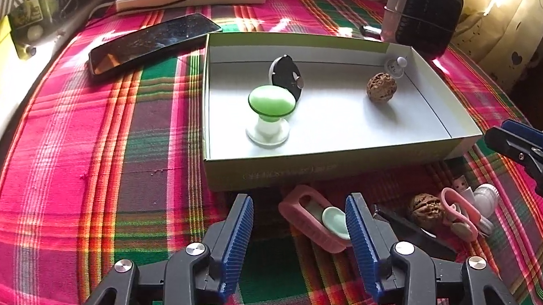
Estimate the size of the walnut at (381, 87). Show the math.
Physical size: about 3.0 cm
Edge pixels: (370, 99), (392, 77)
Size in pixels = sqrt((392 - 370)^2 + (99 - 77)^2) = 31 px
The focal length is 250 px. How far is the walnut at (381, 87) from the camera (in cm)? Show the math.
Depth = focal length * physical size / size in pixels = 250 * 3.0 / 31 = 24.2 cm
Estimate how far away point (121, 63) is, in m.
0.20
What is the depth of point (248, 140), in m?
0.18
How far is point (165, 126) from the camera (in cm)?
17.9
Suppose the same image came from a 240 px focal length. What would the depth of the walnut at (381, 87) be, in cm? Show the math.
Depth = focal length * physical size / size in pixels = 240 * 3.0 / 31 = 23.2 cm
